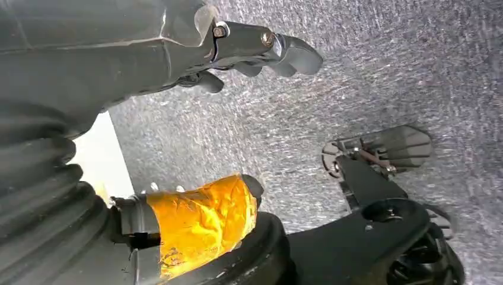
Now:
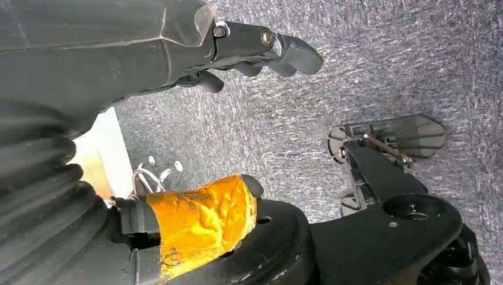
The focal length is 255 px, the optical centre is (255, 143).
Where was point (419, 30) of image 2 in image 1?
[395, 47]
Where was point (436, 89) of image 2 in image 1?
[418, 100]
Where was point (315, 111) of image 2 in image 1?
[307, 128]
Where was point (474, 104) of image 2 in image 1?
[455, 112]
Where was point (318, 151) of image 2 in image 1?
[314, 167]
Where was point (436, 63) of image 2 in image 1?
[414, 76]
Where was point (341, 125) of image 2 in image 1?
[333, 140]
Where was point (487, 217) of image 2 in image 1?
[484, 221]
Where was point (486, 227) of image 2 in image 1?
[485, 232]
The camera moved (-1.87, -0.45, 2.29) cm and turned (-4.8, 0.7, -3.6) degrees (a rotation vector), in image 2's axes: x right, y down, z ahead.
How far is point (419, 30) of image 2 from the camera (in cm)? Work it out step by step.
Same point in image 1: (395, 47)
Lens distortion: small
With the camera's turn undone = (395, 47) rotated by (4.8, -0.7, 3.6) degrees = (402, 32)
Parallax in x = 402 - 419 = -17 px
Pixels from centre = 402 - 255 = 147 px
Depth = (focal length * move right - pixels from centre * move ahead) / parallax = (255 * (-1.87) - 147 * 2.29) / (-17) = (-476.85 - 336.63) / (-17) = -813.48 / (-17) = 47.9 cm
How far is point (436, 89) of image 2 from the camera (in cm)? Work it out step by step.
Same point in image 1: (418, 100)
Lens distortion: small
With the camera's turn undone = (418, 100) rotated by (4.8, -0.7, 3.6) degrees = (419, 89)
Parallax in x = 419 - 436 = -17 px
Pixels from centre = 419 - 255 = 164 px
Depth = (focal length * move right - pixels from centre * move ahead) / parallax = (255 * (-1.87) - 164 * 2.29) / (-17) = (-476.85 - 375.56) / (-17) = -852.41 / (-17) = 50.1 cm
